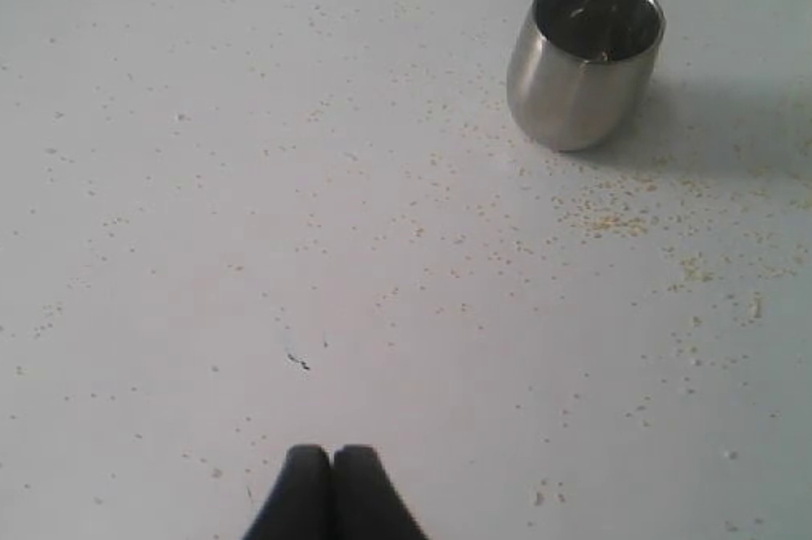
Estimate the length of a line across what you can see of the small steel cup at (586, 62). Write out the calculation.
True span ≈ 6.9 cm
Edges: (520, 39), (646, 84)
Span in pixels = √((646 - 520)² + (84 - 39)²) = 134 px
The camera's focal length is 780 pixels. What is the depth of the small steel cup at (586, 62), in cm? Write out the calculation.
Depth = focal length · true span / span in pixels = 780 · 6.9 / 134 = 40.2 cm
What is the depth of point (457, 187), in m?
0.450
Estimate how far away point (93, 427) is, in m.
0.386
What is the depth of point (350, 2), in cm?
52.5
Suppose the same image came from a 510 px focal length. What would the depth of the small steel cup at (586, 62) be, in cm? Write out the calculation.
Depth = focal length · true span / span in pixels = 510 · 6.9 / 134 = 26.3 cm
